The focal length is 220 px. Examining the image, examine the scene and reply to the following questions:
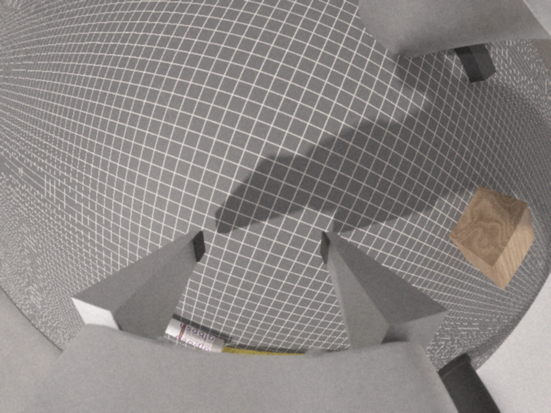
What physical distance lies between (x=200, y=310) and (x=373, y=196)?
0.165 meters

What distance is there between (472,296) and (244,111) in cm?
31.8

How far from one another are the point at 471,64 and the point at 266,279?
0.778ft

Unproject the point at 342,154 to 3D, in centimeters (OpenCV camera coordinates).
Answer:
(4.1, -3.2, 12.6)

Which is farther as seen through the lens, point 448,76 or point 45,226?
point 45,226

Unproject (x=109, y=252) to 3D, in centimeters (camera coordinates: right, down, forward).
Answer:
(-14.6, 4.1, 14.7)

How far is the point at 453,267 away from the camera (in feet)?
0.508

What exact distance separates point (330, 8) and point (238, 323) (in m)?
0.253

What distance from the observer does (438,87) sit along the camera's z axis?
0.109 meters

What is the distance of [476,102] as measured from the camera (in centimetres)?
10.9

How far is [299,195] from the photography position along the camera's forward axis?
0.437 ft

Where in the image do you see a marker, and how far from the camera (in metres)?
(194, 336), 0.158 metres

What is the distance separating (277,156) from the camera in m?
0.126

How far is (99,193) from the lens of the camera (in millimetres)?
132

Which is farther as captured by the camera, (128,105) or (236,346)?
(236,346)

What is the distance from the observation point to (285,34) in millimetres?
102

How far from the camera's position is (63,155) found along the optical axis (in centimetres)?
12.0

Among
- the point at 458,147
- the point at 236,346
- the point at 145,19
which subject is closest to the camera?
the point at 145,19

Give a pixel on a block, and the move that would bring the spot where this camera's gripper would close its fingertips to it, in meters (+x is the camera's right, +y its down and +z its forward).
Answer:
(494,234), offset (0.171, 0.000, -0.025)
